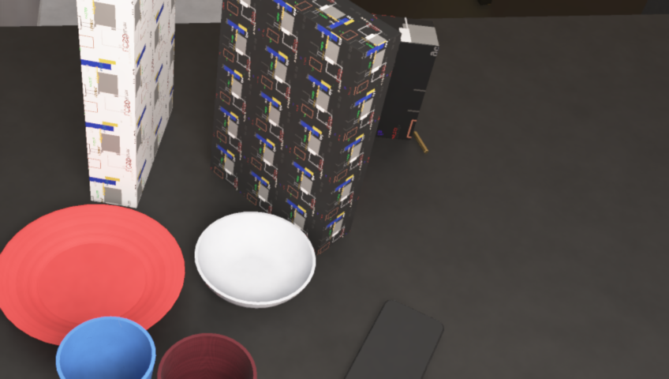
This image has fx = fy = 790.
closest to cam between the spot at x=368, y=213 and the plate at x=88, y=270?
The plate at x=88, y=270.
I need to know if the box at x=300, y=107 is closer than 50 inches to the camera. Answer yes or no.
Yes.
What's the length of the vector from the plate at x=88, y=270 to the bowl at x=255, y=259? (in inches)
About 7.2 inches.
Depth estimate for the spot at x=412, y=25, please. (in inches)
About 40.4 inches.
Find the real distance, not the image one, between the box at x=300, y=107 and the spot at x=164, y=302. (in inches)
About 9.8 inches.
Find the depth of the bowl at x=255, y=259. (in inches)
About 35.8 inches.
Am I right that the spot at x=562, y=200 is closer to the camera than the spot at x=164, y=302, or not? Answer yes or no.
No.
